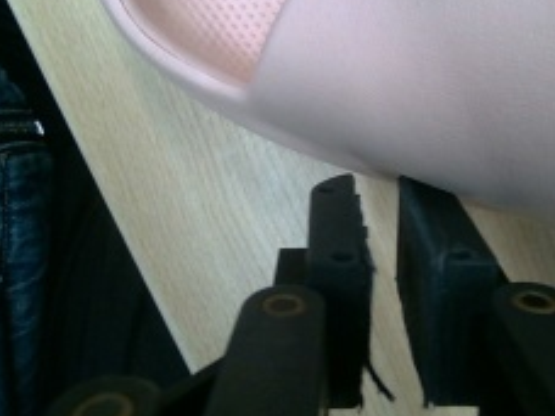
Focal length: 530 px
Q1. Which is the more distant of the spot at pixel 42,142 and the spot at pixel 91,54?
A1. spot at pixel 42,142

Q2. Can you see whether the spot at pixel 273,169 or the spot at pixel 139,49 is farther from the camera?
A2. spot at pixel 273,169

Q3. Determine whether the spot at pixel 57,334 is positioned at a distance of less than 5 in from the camera. Return a boolean.
A3. False

Q4. does the camera sit more than 5.2 in from the spot at pixel 227,91
Return a boolean.
A4. False

